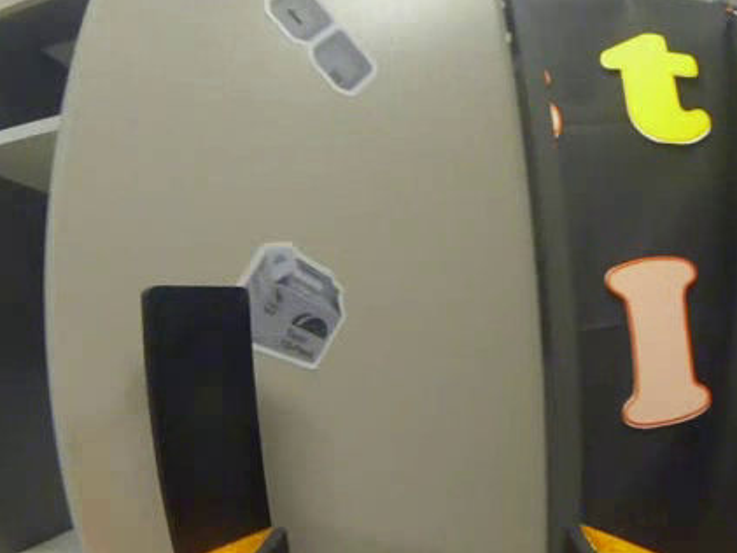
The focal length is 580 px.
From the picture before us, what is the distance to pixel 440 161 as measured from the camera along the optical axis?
0.31 meters

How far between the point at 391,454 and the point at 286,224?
0.490ft

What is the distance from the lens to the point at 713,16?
976 millimetres

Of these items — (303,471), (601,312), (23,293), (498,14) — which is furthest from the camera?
(601,312)

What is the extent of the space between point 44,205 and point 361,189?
443 mm

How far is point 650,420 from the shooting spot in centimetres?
85.5

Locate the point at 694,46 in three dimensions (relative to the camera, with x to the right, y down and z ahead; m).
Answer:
(0.687, -0.582, 0.968)

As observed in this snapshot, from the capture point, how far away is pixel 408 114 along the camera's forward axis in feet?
1.02

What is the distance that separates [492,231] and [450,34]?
0.15 meters

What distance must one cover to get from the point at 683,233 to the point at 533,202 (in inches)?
29.63

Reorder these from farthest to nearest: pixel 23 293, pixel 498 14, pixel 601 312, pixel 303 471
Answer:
pixel 601 312 → pixel 23 293 → pixel 498 14 → pixel 303 471

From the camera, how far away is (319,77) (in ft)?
1.01

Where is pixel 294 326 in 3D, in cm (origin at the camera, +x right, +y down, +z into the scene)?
(-3.8, 2.9, 28.8)

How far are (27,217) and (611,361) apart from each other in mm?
897

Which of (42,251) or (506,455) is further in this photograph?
(42,251)

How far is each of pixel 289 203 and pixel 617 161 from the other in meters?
0.84

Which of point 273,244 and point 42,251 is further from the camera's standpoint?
point 42,251

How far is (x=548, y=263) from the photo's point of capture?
31.6cm

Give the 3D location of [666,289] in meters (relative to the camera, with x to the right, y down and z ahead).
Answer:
(0.525, 0.022, 0.892)

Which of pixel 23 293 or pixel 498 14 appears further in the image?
pixel 23 293

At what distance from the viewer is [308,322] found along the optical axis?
289 mm

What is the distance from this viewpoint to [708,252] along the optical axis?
0.89 meters

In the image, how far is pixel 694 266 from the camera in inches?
35.09
